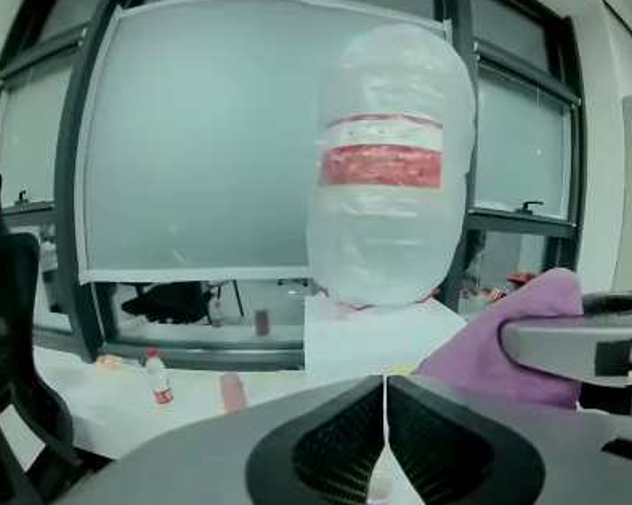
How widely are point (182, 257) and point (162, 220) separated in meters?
0.17

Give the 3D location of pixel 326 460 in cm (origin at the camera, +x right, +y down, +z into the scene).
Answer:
(0.0, 6.4, 6.2)

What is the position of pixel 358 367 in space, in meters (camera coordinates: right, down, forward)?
(0.052, 0.156, 0.304)

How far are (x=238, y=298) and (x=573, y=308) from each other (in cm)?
134.9

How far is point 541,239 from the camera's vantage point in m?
1.11

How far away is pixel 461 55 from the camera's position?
2.479ft

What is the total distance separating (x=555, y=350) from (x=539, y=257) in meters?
1.67

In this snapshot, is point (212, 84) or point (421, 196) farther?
point (212, 84)

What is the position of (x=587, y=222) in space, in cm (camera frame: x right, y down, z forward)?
(147.7, -19.2, 80.8)

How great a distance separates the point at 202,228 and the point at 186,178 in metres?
0.20

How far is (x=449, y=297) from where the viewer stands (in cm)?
90.8

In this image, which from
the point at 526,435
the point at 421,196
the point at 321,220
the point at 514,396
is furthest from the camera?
the point at 321,220

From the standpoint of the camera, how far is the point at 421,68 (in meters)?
0.26

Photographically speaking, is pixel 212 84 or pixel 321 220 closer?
pixel 321 220

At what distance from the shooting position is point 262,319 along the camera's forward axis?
1.25 m

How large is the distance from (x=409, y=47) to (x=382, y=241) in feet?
0.88

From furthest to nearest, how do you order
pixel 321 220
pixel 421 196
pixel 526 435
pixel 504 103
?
pixel 504 103, pixel 321 220, pixel 421 196, pixel 526 435

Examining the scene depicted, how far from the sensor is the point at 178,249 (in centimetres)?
96.6

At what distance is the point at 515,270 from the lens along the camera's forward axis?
133.6cm

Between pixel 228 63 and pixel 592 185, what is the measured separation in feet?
6.24

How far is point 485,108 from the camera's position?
2.829ft

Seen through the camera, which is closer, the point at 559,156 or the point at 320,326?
the point at 320,326

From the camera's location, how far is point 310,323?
0.41 metres
